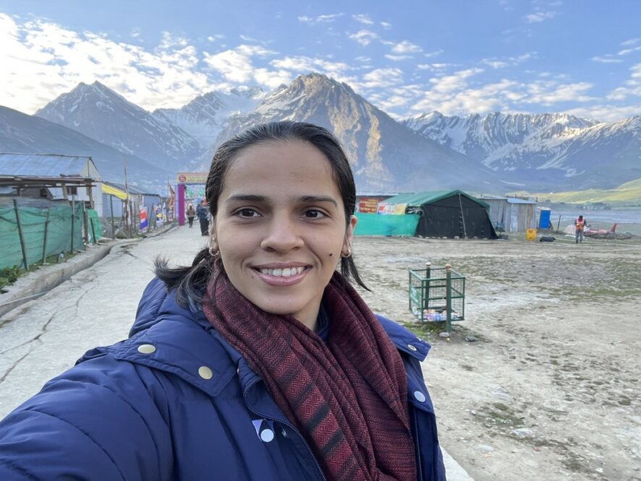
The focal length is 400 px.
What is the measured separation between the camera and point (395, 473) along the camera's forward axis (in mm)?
1201

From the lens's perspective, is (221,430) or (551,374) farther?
(551,374)

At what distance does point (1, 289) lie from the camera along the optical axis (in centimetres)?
730

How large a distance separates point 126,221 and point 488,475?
2065 cm

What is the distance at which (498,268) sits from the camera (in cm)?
1268

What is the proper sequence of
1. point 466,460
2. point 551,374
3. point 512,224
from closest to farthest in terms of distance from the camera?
point 466,460, point 551,374, point 512,224

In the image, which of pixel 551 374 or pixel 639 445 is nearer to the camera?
pixel 639 445

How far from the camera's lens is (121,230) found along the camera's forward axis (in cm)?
2075

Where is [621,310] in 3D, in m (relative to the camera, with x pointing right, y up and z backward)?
(5.81, -1.36, -7.74)

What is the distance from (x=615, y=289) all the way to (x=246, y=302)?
11381 millimetres

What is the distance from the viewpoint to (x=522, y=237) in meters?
28.3

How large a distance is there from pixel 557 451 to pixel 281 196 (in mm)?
3329

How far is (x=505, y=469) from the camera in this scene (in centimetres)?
294

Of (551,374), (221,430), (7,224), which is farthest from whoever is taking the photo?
(7,224)

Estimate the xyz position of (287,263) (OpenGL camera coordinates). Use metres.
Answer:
(-0.10, -0.07, -1.23)

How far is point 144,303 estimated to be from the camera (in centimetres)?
157

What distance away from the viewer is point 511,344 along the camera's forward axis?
5.66 m

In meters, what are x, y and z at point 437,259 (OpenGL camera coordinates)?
(4.20, -0.69, -14.51)

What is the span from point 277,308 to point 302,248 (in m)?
0.20

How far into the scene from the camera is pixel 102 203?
34.6 meters

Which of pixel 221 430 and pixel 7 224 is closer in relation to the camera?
pixel 221 430

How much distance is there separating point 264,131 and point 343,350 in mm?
790

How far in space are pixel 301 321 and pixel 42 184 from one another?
17.3 meters
